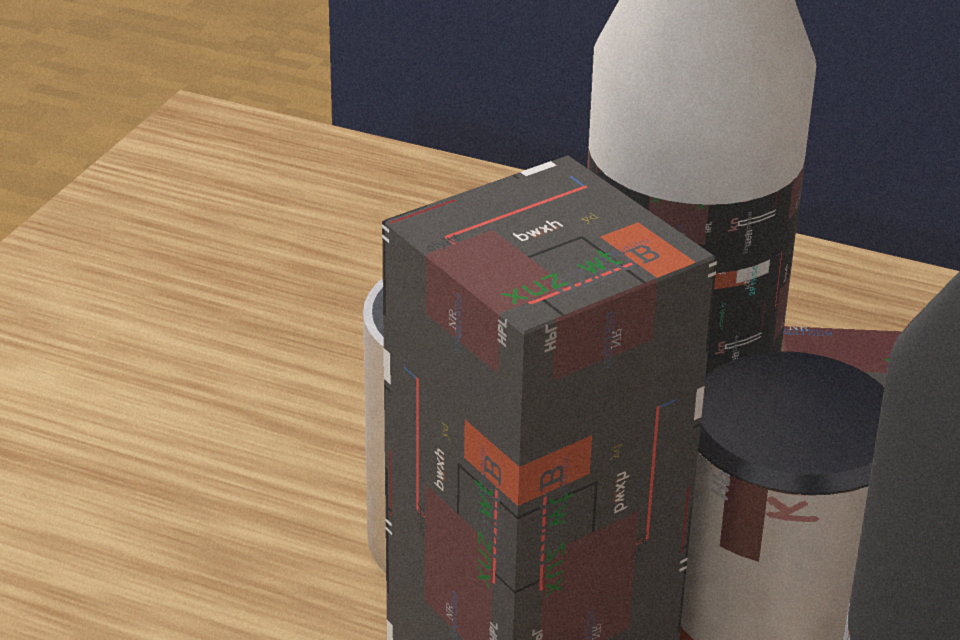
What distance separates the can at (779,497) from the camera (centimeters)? Approx. 63cm
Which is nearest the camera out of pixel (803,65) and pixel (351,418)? Pixel (803,65)
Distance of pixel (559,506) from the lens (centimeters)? Approx. 60cm
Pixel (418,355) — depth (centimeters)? Approx. 61cm
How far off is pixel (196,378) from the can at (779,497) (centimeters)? Approx. 31cm
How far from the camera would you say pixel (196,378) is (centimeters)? Approx. 85cm
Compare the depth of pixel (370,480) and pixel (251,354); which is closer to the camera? Pixel (370,480)
